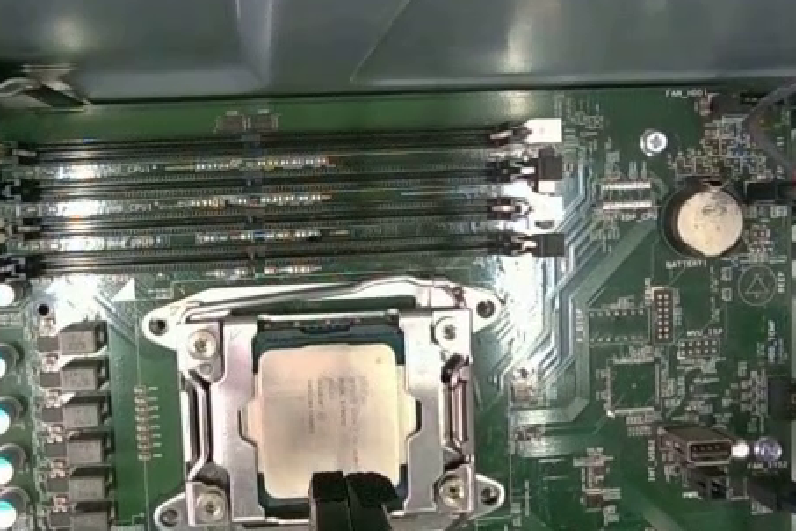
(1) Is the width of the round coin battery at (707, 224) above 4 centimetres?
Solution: no
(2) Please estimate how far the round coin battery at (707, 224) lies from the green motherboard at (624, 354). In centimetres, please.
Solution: 4.5 centimetres
